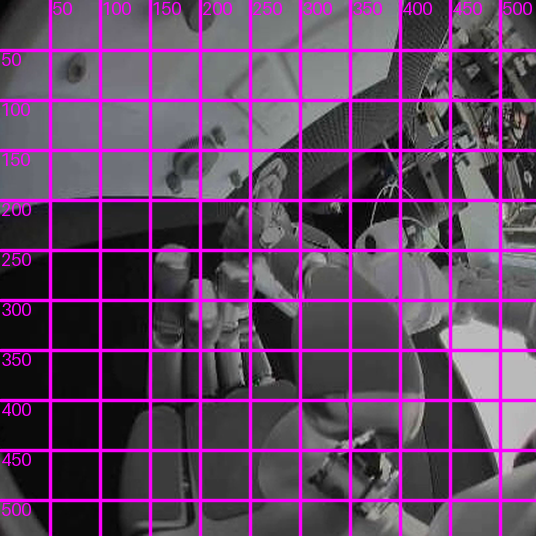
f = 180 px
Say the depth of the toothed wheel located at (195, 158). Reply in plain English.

Close to 7.7 in.

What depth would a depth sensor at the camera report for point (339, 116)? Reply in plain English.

I'd say 11.3 in.

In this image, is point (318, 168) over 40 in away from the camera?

no

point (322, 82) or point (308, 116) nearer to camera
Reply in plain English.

Point (322, 82), it seems.

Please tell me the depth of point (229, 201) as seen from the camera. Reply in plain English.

Around 16.4 in.

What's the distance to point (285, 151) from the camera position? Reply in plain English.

About 13.1 in.

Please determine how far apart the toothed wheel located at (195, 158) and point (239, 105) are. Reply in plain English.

Straight line: 2.9 in.

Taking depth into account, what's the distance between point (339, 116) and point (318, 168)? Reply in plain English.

That's roughly 8.9 in.

